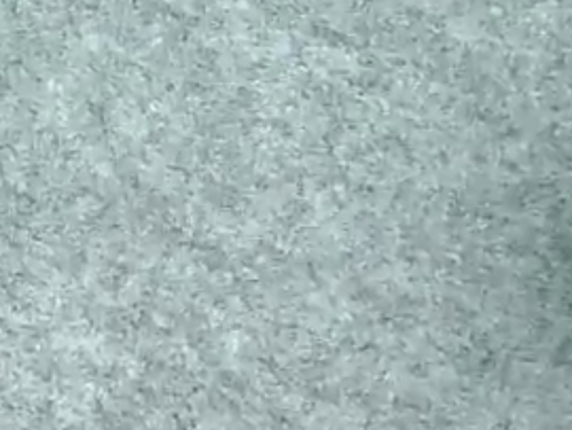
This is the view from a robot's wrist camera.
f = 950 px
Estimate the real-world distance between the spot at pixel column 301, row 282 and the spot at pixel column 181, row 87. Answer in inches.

2 inches

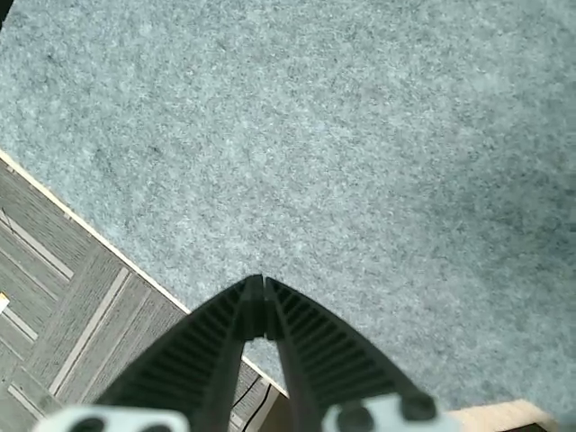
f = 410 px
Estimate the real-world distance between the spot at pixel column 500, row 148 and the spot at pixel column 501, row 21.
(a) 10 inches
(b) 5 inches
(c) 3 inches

c

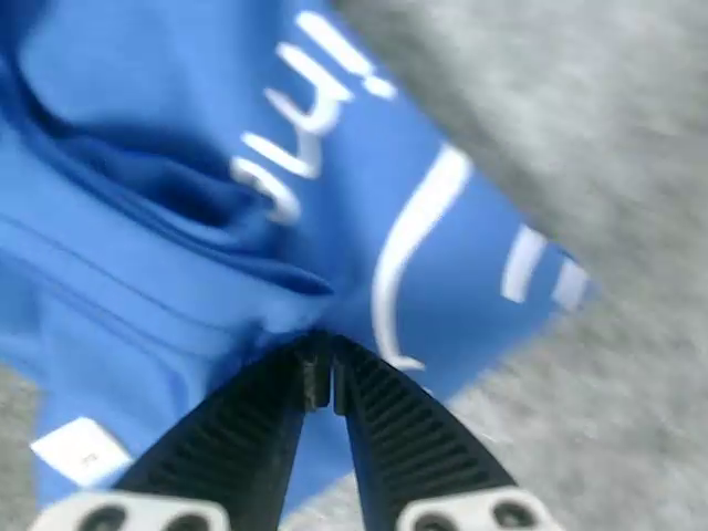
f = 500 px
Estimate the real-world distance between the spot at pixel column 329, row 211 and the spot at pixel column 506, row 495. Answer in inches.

3 inches

